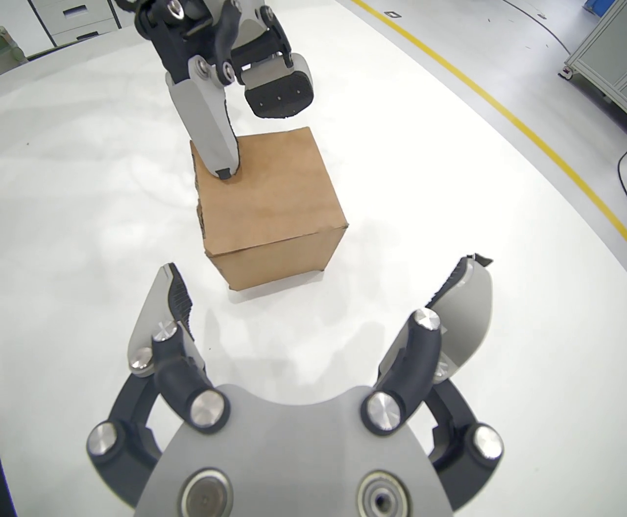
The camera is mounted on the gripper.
I need to know if the spot at column 429, row 386 is closer than 9.9 cm to the camera. (yes/no)
Yes.
Tell me how far into the scene the spot at column 240, row 227 sits, measured from the camera.
13.2 cm.
In this picture, how far from the camera is the spot at column 371, row 391?
6.2 cm.
From this vantage point, how far off is the grey drawer cabinet at column 81, row 20?
112.1 cm.
In this picture, how far from the camera is the spot at column 175, row 147?
25.5 cm.
Looking at this photo, is the spot at column 112, row 215 or the spot at column 87, row 298 farther from where the picture was taken?
The spot at column 112, row 215.
How distant is the spot at column 87, row 298 from the grey drawer cabinet at column 81, row 20?
188.6 cm.
